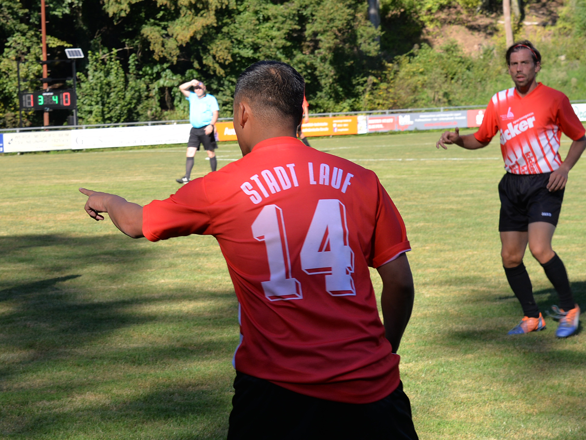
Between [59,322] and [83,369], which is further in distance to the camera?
[59,322]

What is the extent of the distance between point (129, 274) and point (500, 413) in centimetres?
591

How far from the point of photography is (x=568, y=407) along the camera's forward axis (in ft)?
21.7

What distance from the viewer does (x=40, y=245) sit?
44.9 ft

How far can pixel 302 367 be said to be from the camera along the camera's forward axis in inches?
134

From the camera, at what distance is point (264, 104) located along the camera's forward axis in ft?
11.6

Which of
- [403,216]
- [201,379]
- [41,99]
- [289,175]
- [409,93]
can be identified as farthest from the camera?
[409,93]

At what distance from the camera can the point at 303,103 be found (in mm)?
3620

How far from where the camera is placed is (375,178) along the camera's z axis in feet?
11.3

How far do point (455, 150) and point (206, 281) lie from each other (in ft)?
72.0

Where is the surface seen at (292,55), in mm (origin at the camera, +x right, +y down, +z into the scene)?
(-74, -8194, 52777)

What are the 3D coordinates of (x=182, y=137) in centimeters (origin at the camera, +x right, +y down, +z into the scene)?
(-443, -329, 4167)

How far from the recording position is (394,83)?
5360 cm

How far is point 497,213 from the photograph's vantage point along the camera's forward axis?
1630 cm

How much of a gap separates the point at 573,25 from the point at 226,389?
54.4 meters

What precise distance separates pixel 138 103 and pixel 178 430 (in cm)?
4300

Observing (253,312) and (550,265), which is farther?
(550,265)

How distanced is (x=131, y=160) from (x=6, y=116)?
562 inches

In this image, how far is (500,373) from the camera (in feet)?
24.3

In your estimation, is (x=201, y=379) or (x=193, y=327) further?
(x=193, y=327)

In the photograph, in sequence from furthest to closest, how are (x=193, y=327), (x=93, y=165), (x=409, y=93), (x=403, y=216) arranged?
1. (x=409, y=93)
2. (x=93, y=165)
3. (x=403, y=216)
4. (x=193, y=327)

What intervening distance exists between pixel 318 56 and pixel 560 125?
148 ft

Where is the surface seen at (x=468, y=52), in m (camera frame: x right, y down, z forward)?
(9.47, -9.22, 59.25)
